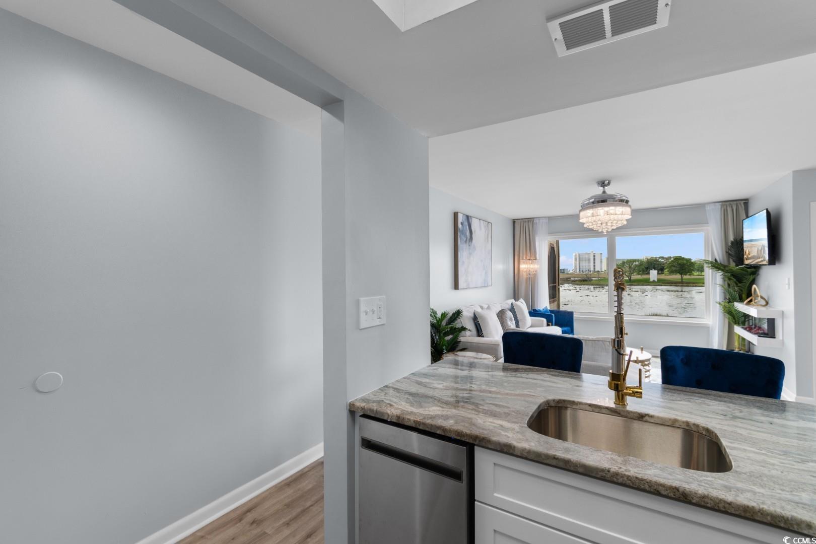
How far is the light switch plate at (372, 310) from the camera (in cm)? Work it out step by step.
Edge pixels: (372, 296), (372, 327)
Real size ≈ 12.9 cm
Size in pixels = 327 − 296 = 31 px
Focal length ≈ 340 px
Depth = focal length × real size ÷ size in pixels = 340 × 12.9 ÷ 31 = 141.5 cm
